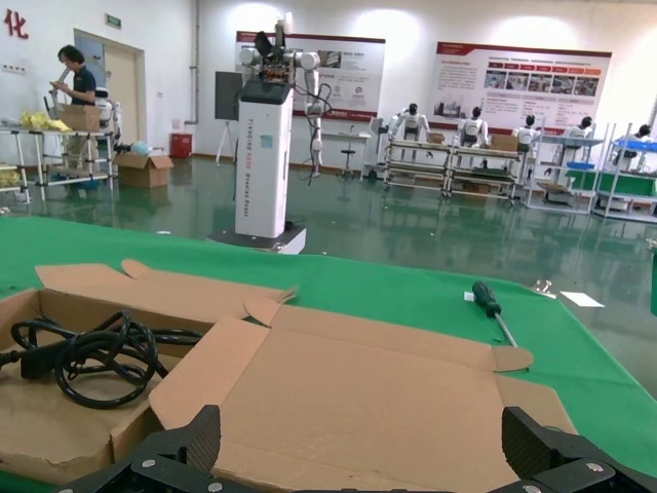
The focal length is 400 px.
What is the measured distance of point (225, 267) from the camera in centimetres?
74.7

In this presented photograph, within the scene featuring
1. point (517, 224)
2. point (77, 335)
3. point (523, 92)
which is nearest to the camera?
point (77, 335)

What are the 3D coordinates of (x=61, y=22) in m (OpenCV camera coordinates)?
(-3.308, -2.784, 4.878)

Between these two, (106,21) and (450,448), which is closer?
(450,448)

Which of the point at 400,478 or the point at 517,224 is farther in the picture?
the point at 517,224

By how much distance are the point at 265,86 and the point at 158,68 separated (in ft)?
15.623

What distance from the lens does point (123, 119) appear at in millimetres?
5897

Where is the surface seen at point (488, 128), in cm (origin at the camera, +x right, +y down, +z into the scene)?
(239.8, -183.0, 610.0)

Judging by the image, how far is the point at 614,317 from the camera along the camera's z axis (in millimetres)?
2594

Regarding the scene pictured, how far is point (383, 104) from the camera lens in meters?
6.351

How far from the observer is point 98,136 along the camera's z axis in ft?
15.315

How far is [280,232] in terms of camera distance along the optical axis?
271.7cm

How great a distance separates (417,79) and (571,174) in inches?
103.91

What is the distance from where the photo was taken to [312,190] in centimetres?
555.6

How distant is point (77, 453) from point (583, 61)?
7167 millimetres

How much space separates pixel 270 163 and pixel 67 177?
348.7 centimetres

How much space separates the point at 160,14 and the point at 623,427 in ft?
24.313

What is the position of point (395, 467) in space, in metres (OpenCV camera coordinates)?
(0.048, 0.161, 0.295)

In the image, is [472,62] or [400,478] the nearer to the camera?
[400,478]

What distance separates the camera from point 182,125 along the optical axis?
6.827m

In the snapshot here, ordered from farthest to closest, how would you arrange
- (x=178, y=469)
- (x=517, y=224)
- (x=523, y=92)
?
(x=523, y=92) > (x=517, y=224) > (x=178, y=469)

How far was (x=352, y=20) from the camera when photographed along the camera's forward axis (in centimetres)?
611.2

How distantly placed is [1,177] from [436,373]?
4825 millimetres
